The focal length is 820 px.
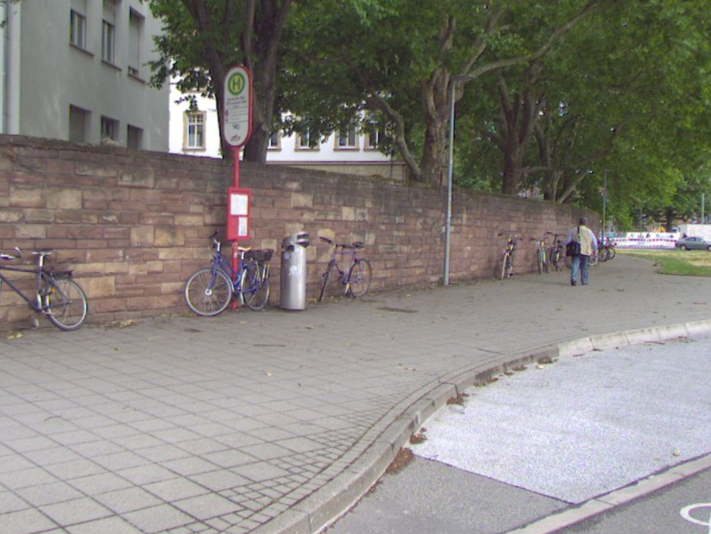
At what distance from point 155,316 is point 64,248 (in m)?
1.66

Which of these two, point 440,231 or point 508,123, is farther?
point 508,123

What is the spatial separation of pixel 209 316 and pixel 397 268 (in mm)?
6499

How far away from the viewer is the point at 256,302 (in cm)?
1291

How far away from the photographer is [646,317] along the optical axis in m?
13.8

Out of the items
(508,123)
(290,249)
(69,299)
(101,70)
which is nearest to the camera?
(69,299)

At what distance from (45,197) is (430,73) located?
12008mm

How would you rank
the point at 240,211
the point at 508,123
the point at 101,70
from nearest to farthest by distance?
the point at 240,211
the point at 101,70
the point at 508,123

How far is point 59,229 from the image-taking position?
9.79 meters

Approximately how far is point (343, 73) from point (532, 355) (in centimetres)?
971

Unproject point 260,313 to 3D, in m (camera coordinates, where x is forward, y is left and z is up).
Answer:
(11.87, 1.40, -0.65)

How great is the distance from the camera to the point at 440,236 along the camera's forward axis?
1867 centimetres

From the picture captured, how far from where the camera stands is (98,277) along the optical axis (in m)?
10.3

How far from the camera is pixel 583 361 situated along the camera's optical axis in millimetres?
10225

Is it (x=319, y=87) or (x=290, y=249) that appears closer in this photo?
(x=290, y=249)

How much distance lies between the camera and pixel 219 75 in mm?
12941

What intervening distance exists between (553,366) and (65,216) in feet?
20.1

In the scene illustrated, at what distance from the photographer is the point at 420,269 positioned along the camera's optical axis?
18.0 meters

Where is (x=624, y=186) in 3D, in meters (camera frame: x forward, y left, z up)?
(48.95, -15.29, 4.51)

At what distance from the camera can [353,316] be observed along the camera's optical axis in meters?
12.0

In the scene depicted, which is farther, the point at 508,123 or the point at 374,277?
the point at 508,123

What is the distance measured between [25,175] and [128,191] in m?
1.58

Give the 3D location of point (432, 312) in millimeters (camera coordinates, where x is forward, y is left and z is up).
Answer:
(12931, -1171, -673)
